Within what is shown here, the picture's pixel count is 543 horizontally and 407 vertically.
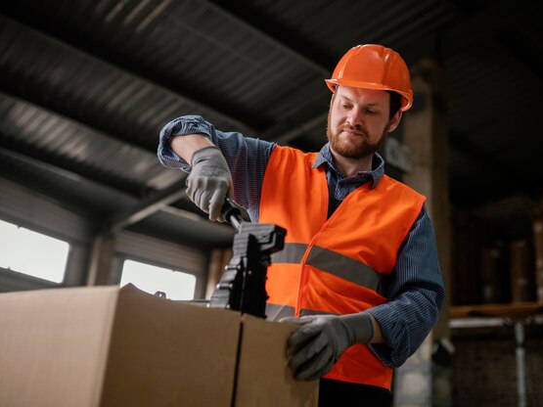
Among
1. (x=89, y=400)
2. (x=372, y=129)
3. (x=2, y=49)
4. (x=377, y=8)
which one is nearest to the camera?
(x=89, y=400)

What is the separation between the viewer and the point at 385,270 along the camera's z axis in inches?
69.6

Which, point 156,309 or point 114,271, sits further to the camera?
point 114,271

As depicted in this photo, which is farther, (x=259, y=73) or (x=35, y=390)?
(x=259, y=73)

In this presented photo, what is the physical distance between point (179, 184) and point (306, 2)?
181 inches

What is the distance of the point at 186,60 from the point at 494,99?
4108 mm

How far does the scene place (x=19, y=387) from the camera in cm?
107

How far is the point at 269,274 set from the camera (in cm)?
171

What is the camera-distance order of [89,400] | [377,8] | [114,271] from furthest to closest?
1. [114,271]
2. [377,8]
3. [89,400]

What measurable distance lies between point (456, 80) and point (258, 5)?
2.88 metres

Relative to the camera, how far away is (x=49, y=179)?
1039cm

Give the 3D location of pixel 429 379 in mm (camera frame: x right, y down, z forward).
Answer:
(1249, 1384, 4502)

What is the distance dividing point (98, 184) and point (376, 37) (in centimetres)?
597

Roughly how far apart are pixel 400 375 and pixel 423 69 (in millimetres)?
2938

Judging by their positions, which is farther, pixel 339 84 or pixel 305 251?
pixel 339 84

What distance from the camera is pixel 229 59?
690cm

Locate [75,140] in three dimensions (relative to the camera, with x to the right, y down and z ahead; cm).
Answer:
(-306, -99, 897)

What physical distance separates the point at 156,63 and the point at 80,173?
356 cm

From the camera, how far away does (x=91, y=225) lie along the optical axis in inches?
458

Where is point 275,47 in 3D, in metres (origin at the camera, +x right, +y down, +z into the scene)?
(0.05, -1.80, 6.58)

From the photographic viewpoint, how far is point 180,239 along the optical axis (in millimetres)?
13259

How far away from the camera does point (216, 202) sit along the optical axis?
58.8 inches

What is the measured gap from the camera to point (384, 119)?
2018 mm
